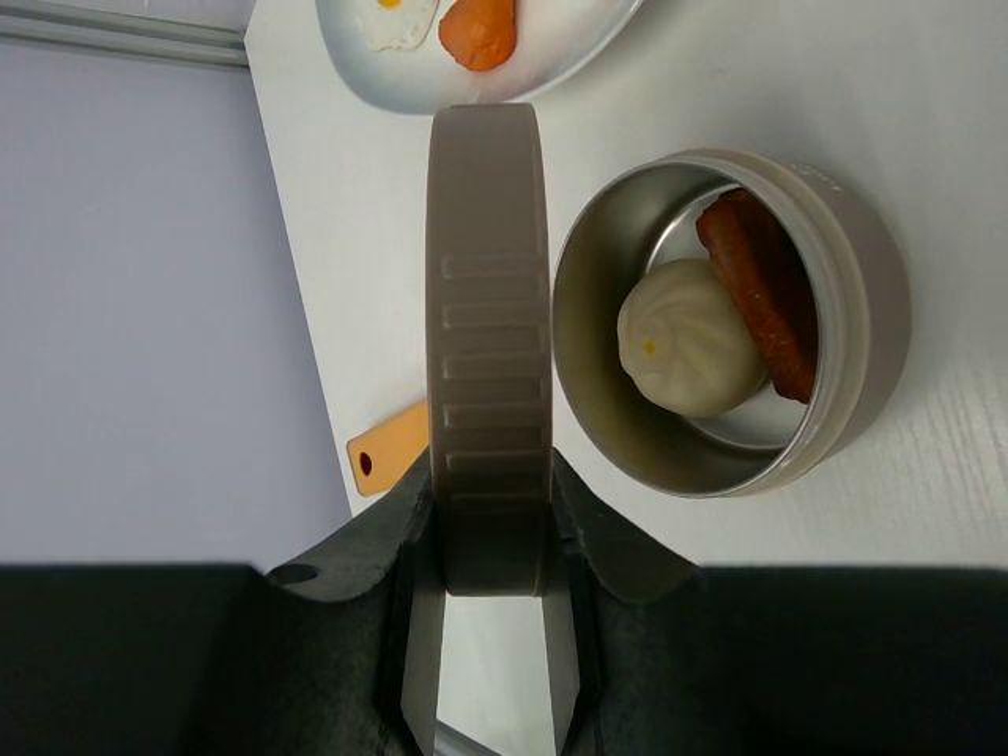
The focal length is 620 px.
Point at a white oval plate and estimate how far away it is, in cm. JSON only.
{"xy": [561, 32], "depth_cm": 27.3}
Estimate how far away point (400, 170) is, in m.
0.425
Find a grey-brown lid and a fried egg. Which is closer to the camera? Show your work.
Grey-brown lid: pixel (489, 251), depth ≈ 10.3 cm
Fried egg: pixel (394, 24), depth ≈ 37.2 cm
Depths: 10.3 < 37.2
Closer: grey-brown lid
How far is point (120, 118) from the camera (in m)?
0.616
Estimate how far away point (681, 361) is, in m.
0.212
